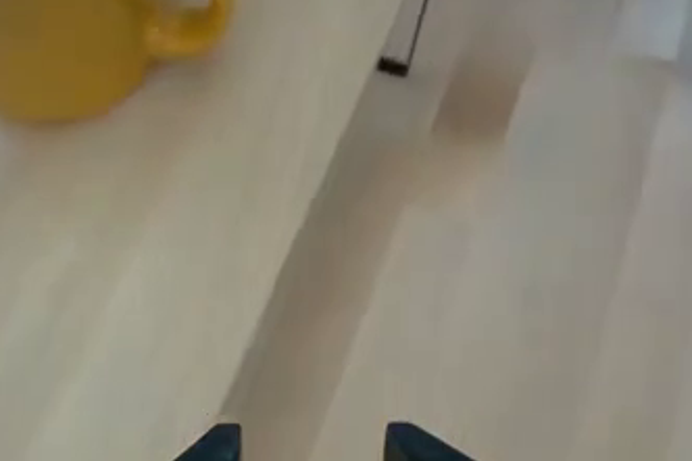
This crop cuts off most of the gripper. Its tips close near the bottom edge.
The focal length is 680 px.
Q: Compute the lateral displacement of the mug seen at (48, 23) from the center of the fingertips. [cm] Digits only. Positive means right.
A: -8.4
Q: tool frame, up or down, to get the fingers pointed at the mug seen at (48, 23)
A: up
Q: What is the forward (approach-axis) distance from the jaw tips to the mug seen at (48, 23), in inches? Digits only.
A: 6.8
